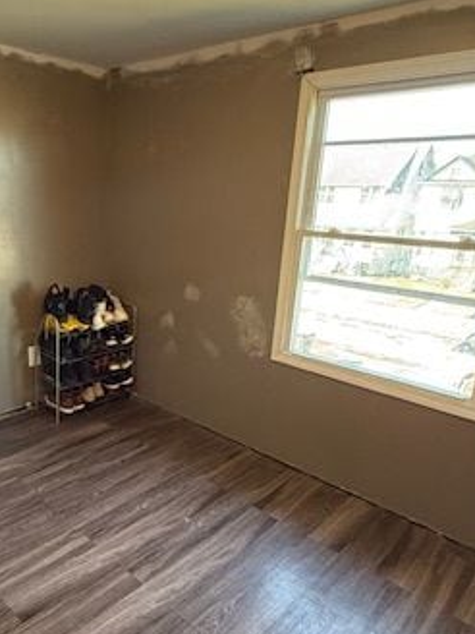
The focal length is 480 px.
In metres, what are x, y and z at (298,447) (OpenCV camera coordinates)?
(0.31, 0.74, 2.67)

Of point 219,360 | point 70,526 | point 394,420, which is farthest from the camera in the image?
point 219,360

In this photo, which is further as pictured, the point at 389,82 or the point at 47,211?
the point at 47,211

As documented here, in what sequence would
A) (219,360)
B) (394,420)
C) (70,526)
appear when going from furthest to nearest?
(219,360) → (394,420) → (70,526)

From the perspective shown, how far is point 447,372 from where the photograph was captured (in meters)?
2.28

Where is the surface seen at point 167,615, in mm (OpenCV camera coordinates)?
(-254, 1073, 1584)

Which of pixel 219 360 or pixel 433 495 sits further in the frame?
pixel 219 360

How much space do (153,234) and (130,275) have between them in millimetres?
359

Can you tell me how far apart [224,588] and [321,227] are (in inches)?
67.8

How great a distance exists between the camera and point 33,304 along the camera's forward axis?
2.98 m

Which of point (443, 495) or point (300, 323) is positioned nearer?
point (443, 495)

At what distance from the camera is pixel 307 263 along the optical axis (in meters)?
2.62

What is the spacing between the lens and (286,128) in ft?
8.42

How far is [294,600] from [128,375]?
1.94 metres

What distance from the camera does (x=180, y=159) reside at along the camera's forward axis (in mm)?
2959

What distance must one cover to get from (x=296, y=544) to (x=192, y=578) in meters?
0.53

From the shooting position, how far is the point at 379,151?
237 cm

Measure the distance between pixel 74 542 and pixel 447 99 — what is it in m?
2.38

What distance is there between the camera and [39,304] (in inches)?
119

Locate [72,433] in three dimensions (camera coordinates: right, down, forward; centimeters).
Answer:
(-103, 74, 277)

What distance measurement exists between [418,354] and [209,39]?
1.87 meters

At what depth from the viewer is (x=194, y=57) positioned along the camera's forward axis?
2835 mm

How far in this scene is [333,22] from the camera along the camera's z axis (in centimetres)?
238
